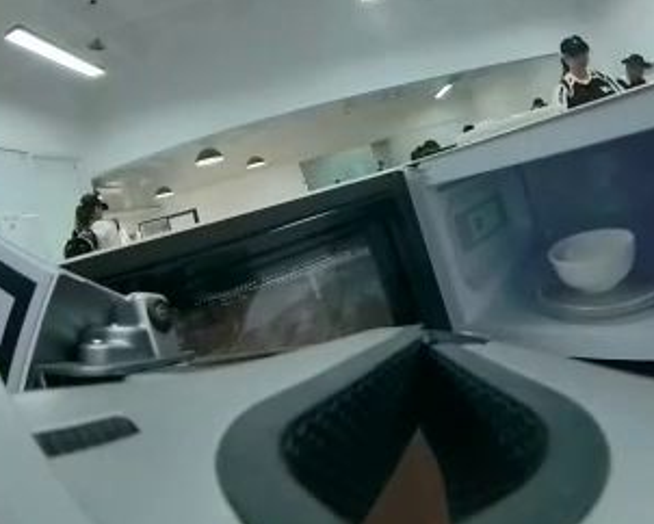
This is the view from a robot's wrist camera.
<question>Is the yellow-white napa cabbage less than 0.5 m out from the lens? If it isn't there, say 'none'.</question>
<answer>none</answer>
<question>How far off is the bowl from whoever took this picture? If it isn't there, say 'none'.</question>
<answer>0.26 m</answer>
